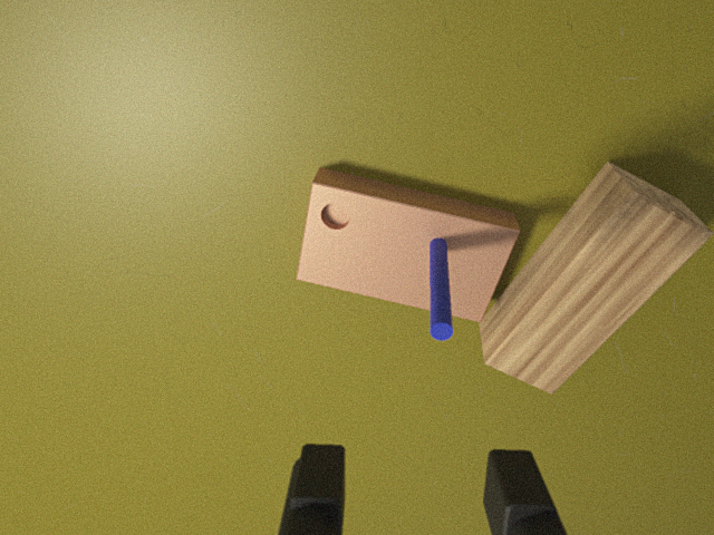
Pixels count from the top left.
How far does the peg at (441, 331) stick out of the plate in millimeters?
approx. 53 mm
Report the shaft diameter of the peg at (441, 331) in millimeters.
approx. 7 mm
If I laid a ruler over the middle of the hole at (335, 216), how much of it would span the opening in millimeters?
approx. 11 mm
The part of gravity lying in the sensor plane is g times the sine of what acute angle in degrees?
approx. 32 deg
